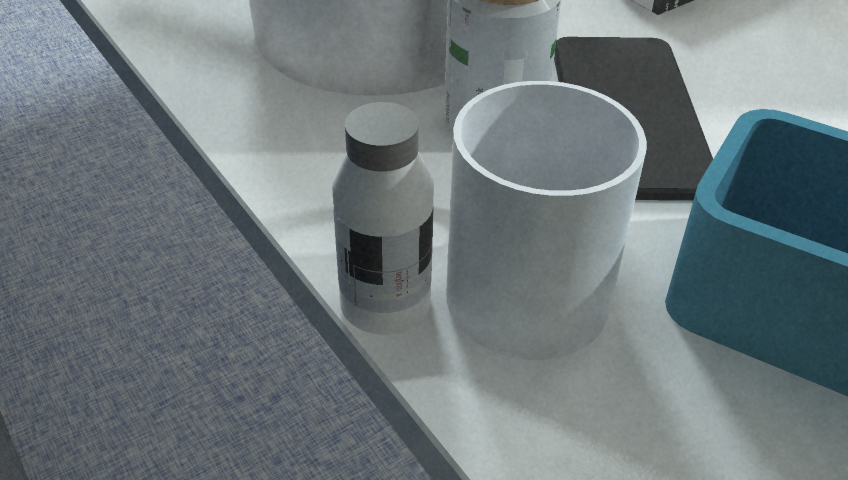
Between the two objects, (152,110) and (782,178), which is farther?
(152,110)

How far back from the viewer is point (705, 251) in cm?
40.0

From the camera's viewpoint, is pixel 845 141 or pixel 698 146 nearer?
pixel 845 141

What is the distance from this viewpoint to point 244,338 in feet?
4.894

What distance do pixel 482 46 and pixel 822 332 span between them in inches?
8.66

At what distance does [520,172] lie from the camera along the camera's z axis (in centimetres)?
44.1

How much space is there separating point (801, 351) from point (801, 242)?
0.056 m

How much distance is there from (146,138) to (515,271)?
163.2 cm

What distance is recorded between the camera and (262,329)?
4.942 ft

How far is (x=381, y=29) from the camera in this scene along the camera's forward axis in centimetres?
53.9

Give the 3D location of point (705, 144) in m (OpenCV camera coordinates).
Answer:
(0.161, -0.055, 0.526)

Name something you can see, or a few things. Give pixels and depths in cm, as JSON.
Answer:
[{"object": "bottle", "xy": [383, 221], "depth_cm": 37.9}]

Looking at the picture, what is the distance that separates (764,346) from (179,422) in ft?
3.642

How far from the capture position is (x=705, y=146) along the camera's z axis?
524mm

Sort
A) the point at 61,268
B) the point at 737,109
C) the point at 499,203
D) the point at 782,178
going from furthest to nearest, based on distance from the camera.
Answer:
the point at 61,268 > the point at 737,109 > the point at 782,178 > the point at 499,203

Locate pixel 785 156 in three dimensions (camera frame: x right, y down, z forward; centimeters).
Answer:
(17.7, -4.1, 45.0)

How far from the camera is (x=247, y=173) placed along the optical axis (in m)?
0.513

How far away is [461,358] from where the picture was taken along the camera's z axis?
41.8cm
